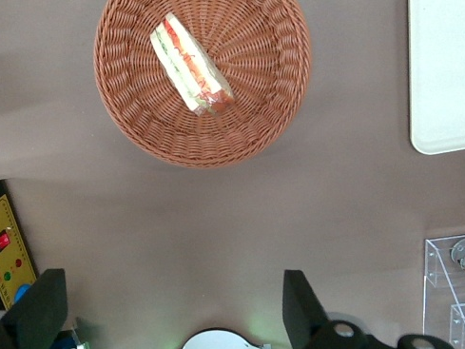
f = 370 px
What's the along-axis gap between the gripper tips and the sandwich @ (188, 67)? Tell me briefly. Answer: 314 mm in the pointing direction.
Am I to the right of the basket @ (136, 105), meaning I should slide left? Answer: Yes
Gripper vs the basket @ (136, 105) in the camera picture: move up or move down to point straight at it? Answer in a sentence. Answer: Go up.
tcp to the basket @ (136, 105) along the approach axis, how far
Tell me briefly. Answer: About 406 mm.
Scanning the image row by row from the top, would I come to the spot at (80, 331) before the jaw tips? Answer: No.
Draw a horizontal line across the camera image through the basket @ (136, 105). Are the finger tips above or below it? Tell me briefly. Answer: The finger tips appear below the basket @ (136, 105) in the camera image.
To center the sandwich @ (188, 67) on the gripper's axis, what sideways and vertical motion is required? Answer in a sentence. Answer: Go 6 mm left and 113 mm up.
